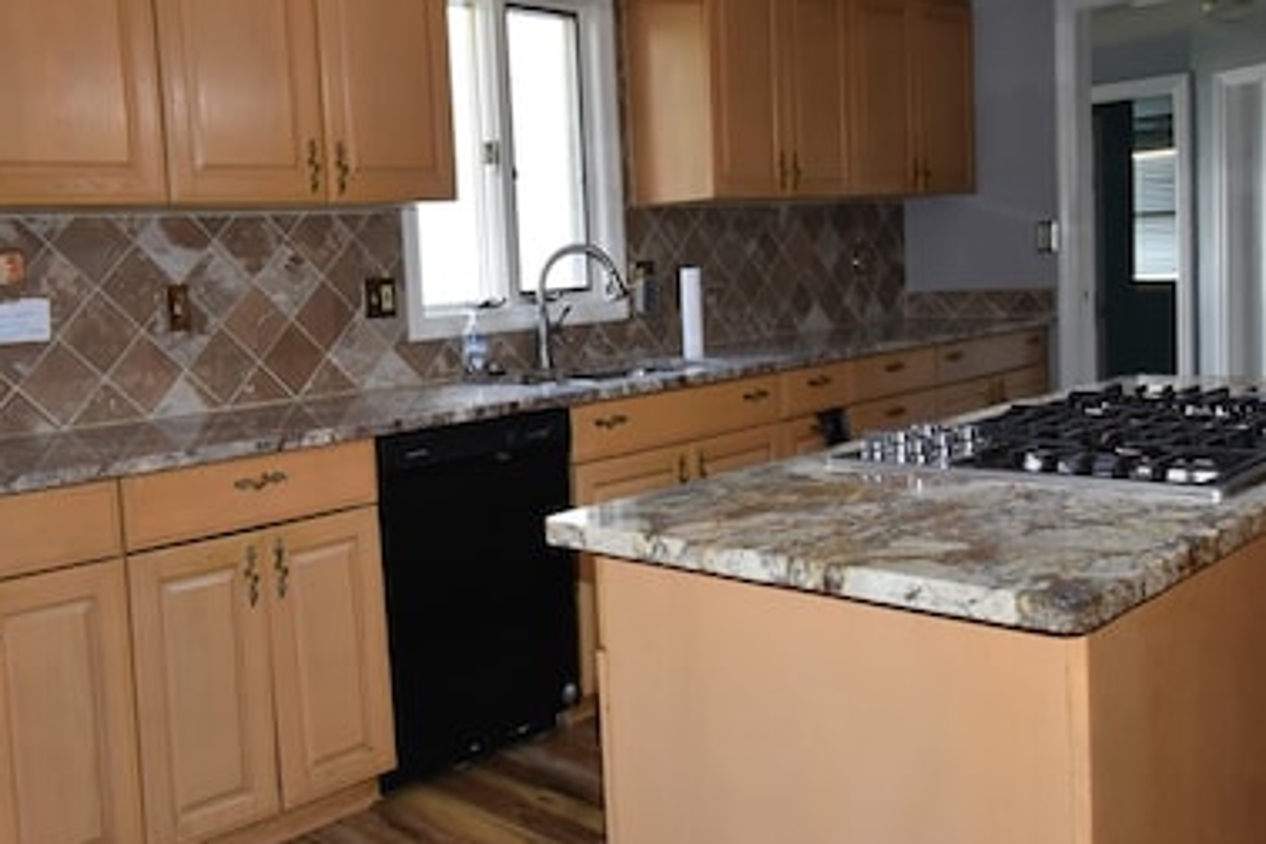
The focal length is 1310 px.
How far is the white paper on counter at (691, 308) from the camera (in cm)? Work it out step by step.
Opposite edges: (690, 265), (694, 362)
Real size ≈ 30.3 cm
Apparent size = √((694 − 690)² + (362 − 265)²) = 97 px
Distance from the camera = focal length × real size ÷ apparent size = 1310 × 30.3 ÷ 97 = 409.2 cm
